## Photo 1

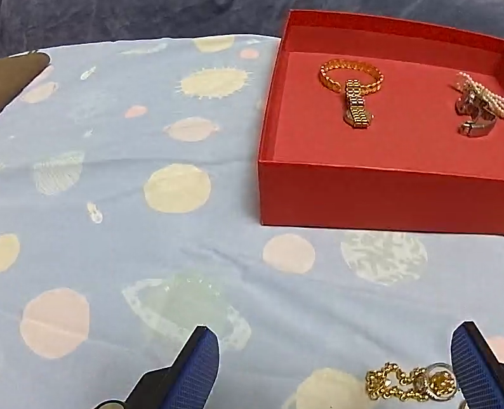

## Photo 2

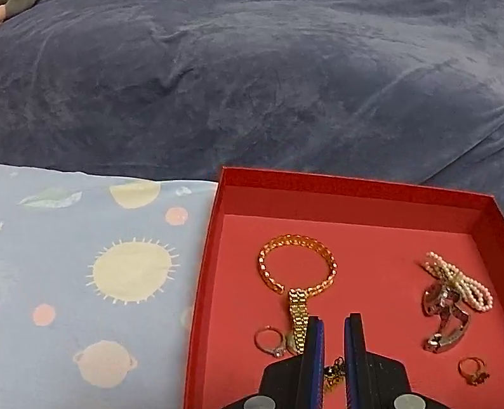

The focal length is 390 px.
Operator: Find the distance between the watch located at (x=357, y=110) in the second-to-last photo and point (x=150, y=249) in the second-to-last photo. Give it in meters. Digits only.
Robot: 0.189
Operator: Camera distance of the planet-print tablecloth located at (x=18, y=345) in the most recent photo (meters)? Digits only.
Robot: 0.226
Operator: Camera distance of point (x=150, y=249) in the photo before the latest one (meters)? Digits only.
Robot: 0.224
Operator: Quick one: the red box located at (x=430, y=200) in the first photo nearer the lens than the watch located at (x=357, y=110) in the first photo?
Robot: Yes.
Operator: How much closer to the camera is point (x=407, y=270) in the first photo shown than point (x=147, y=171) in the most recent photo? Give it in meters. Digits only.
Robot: 0.624
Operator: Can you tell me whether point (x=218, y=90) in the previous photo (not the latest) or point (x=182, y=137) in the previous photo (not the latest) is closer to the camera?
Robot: point (x=182, y=137) in the previous photo (not the latest)
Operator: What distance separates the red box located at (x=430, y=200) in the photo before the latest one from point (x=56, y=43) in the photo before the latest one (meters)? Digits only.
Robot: 0.998
